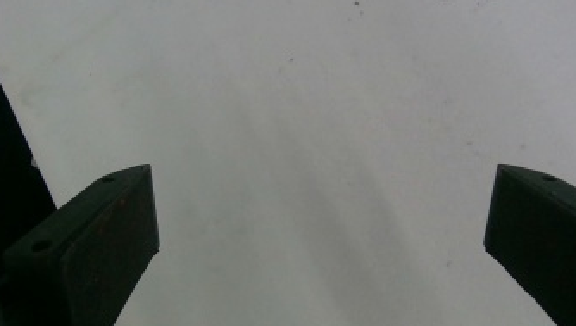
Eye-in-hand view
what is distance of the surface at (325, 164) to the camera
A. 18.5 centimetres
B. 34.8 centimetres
A. 18.5 centimetres
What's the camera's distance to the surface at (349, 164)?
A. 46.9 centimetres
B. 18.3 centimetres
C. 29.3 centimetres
B. 18.3 centimetres
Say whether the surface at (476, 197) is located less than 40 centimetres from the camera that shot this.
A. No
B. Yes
B. Yes
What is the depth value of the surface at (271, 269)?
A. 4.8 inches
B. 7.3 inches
B. 7.3 inches
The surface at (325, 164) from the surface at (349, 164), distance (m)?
0.012 metres.
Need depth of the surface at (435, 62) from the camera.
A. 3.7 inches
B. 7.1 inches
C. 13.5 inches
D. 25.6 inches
B. 7.1 inches
